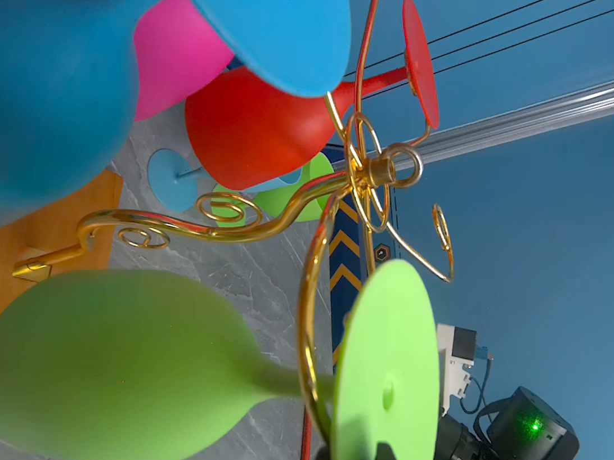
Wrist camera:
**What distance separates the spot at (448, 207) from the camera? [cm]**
82.9

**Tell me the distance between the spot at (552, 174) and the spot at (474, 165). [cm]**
16.3

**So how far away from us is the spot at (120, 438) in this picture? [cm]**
12.9

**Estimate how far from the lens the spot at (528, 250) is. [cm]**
71.5

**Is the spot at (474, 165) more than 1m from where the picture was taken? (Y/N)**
N

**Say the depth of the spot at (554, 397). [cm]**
62.3

